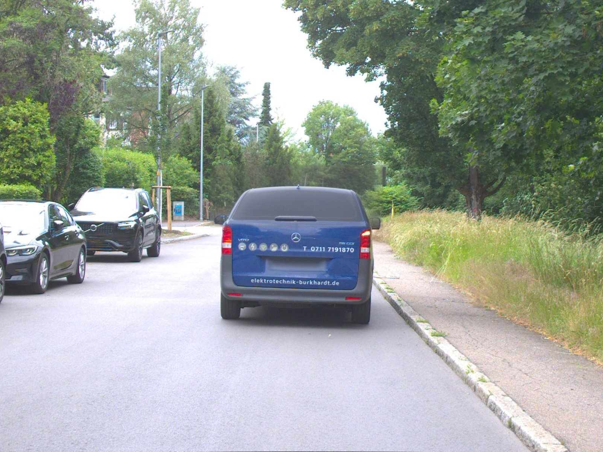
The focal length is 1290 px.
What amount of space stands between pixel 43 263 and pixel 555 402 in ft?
36.5

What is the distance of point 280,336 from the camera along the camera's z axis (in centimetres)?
1451

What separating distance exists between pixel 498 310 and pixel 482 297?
1997 mm

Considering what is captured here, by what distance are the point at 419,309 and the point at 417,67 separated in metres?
35.5

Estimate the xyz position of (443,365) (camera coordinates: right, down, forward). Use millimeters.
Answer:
(1358, 1327, 12324)

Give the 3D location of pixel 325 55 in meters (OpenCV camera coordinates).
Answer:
(1.06, -7.41, 56.50)

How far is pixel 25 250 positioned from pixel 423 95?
37853 millimetres

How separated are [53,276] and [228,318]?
516 centimetres

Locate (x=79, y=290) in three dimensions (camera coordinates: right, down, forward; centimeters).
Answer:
(-356, 102, 2068)

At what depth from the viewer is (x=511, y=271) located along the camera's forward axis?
1851 cm

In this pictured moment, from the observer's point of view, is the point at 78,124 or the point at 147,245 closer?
the point at 147,245

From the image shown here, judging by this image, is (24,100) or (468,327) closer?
(468,327)

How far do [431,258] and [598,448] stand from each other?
2248 cm

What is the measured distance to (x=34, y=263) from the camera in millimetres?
19157

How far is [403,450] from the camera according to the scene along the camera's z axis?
26.3 feet

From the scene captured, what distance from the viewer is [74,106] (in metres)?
45.4

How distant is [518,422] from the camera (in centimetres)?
862

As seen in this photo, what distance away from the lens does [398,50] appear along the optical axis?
51.3 metres

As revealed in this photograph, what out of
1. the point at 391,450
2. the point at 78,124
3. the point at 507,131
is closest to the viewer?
the point at 391,450

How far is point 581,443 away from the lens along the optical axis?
794 cm

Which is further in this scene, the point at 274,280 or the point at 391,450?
the point at 274,280

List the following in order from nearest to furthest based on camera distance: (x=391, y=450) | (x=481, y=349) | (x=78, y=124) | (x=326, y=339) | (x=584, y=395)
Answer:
(x=391, y=450), (x=584, y=395), (x=481, y=349), (x=326, y=339), (x=78, y=124)

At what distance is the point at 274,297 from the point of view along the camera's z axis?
14741 millimetres
